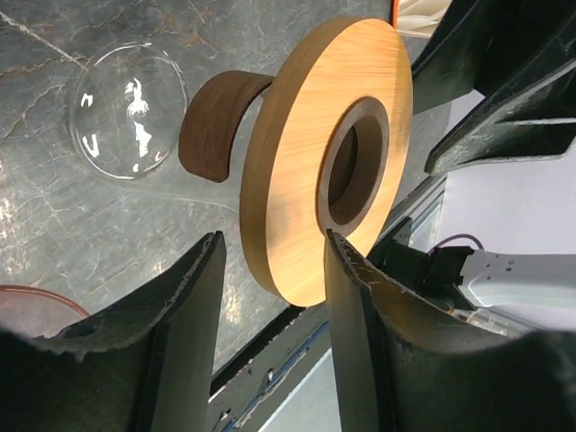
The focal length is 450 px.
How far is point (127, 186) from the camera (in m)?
0.276
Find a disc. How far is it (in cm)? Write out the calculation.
Pixel: (327, 151)
Endpoints: (281, 296), (369, 19)
Span in pixels = √((369 − 281)² + (296 − 19)²) = 291 px
True span ≈ 10.7 cm
Distance = focal length × true span / span in pixels = 450 × 10.7 / 291 = 16.5 cm
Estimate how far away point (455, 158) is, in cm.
21.9
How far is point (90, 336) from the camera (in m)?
0.067
